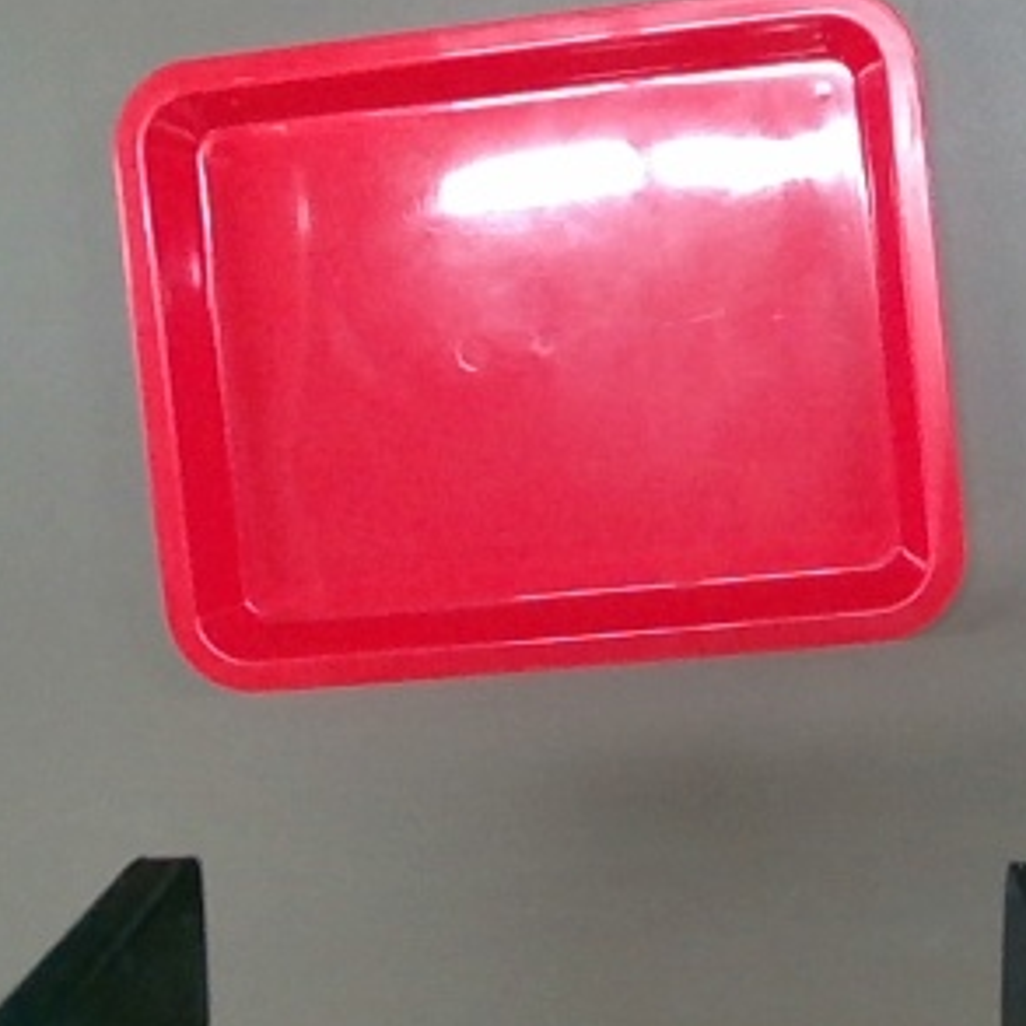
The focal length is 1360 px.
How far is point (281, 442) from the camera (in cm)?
58.8
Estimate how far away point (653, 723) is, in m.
0.582
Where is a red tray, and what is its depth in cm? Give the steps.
Pixel: (548, 330)
Edges: (140, 385), (944, 303)
Size in pixels = √((944 − 140)² + (385 − 303)²) = 808 px
Real size ≈ 33.2 cm
Depth = focal length × real size / size in pixels = 1360 × 33.2 / 808 = 55.9 cm
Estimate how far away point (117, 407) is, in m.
0.594
